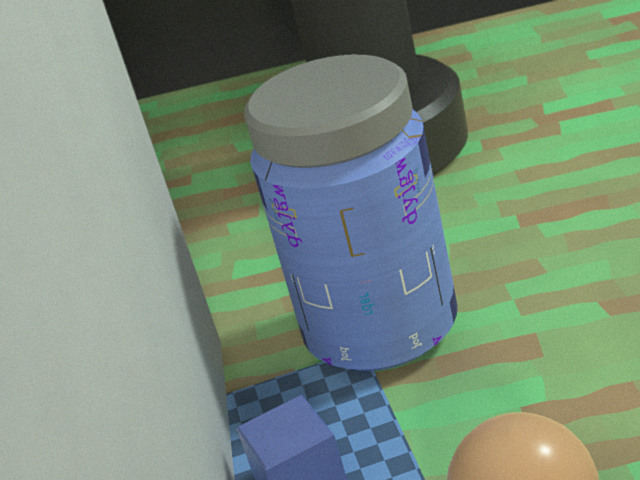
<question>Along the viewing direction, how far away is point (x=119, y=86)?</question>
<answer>About 341 millimetres.</answer>
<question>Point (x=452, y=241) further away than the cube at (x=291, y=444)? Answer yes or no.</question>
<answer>Yes.</answer>
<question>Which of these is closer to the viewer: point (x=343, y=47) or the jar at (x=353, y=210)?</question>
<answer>The jar at (x=353, y=210).</answer>
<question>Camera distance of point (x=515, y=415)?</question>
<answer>About 303 millimetres.</answer>
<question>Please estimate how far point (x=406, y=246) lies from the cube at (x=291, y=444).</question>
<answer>About 78 millimetres.</answer>
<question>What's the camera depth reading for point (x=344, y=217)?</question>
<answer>About 352 millimetres.</answer>
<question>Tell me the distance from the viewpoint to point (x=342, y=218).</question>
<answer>About 353 millimetres.</answer>
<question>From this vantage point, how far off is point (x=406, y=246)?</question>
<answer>About 365 millimetres.</answer>
